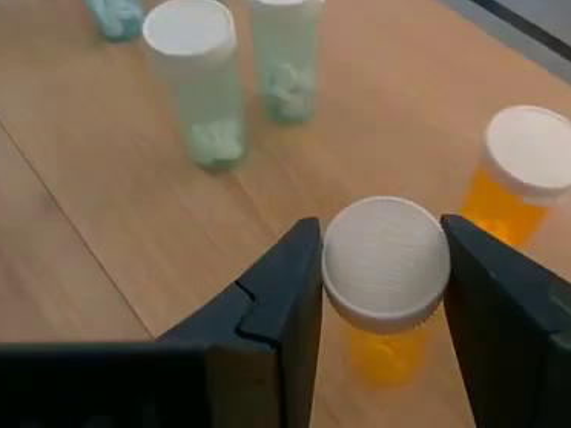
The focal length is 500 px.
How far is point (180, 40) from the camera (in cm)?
14.2
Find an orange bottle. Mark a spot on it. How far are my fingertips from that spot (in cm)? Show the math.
Where the fingertips would meet: at (385, 238), depth ≈ 10.9 cm
Orange bottle: at (384, 278), depth ≈ 9.1 cm
Forward = object depth - fingertip depth = 9.1 - 10.9 = -1.8 cm
Right of the fingertips ≈ -0.2 cm
Down from the fingertips ≈ 0.4 cm
Distance = sqrt(forward^2 + right^2 + down^2) = sqrt((-1.8)^2 + (-0.2)^2 + 0.4^2) = 1.9 cm
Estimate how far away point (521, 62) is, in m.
0.23
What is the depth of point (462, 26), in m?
0.24
